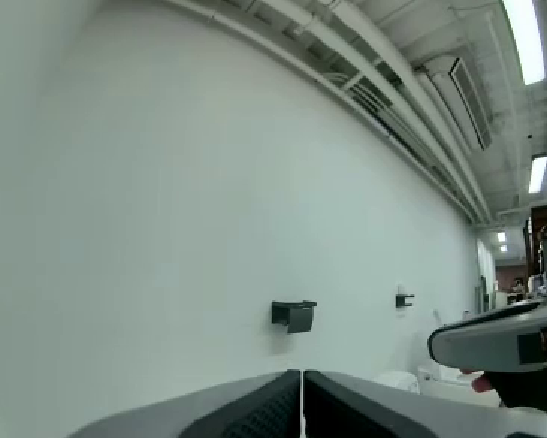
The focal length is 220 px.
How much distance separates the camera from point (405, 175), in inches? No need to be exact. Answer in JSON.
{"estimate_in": 81}
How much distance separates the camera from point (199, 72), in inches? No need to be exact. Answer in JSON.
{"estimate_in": 39}
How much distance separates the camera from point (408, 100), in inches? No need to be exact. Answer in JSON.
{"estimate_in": 61}
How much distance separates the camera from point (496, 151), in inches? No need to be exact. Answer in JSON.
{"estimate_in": 83}
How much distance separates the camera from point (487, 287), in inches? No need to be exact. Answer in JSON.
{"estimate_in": 160}
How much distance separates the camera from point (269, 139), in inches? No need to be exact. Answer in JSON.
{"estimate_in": 45}
